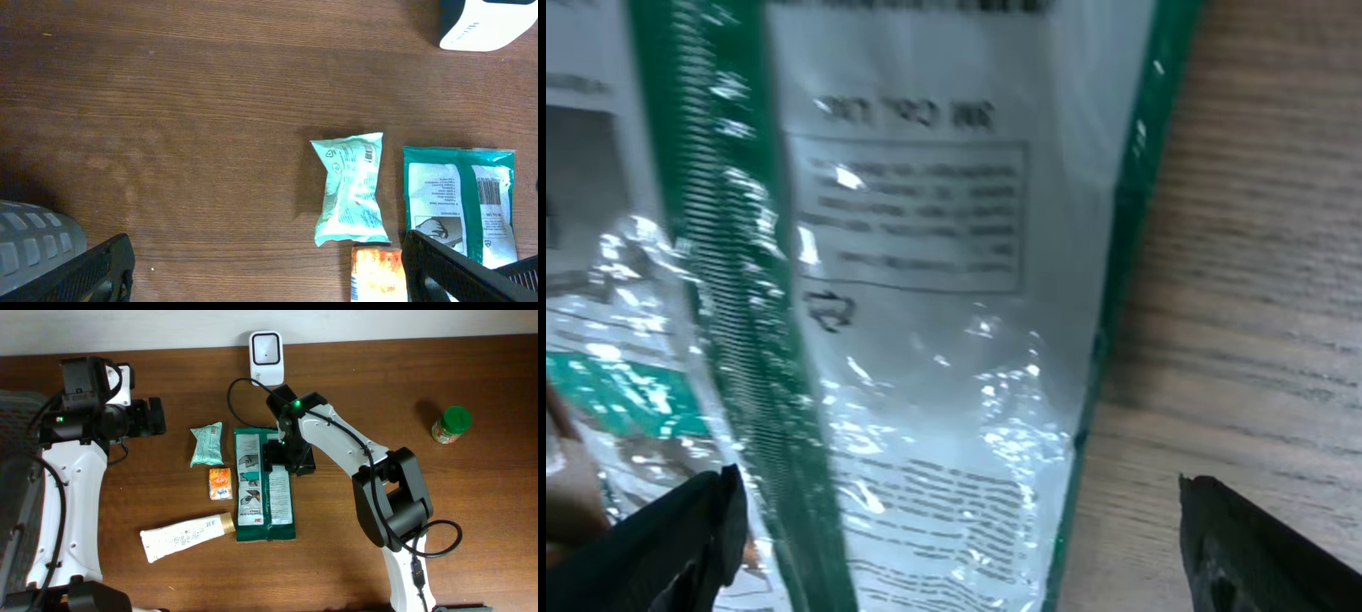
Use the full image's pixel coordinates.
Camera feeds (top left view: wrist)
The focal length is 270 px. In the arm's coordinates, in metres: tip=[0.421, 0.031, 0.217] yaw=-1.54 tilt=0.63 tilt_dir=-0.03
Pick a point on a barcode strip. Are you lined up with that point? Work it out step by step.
Barcode strip: at (487, 192)
Spot straight below the gripper: (259, 213)
Gap right in the image ≈ 0.270 m
Gap up in the image ≈ 0.027 m
Image right, in the arm's axes = (cos(yaw), sin(yaw)) = (cos(-1.54), sin(-1.54)) = (0.031, -1.000)
Image up, in the arm's axes = (-sin(yaw), cos(yaw)) = (1.000, 0.031)
Move = gap right × image right + gap up × image up = 0.270 × (0.031, -1.000) + 0.027 × (1.000, 0.031) = (0.035, -0.269) m
New position = tip + move = (0.421, 0.031) + (0.035, -0.269) = (0.456, -0.238) m
Distance to move = √(0.035² + (-0.269)²) = 0.271 m
Lined up (within 0.02 m)? 0.271 ≥ 0.02, so no
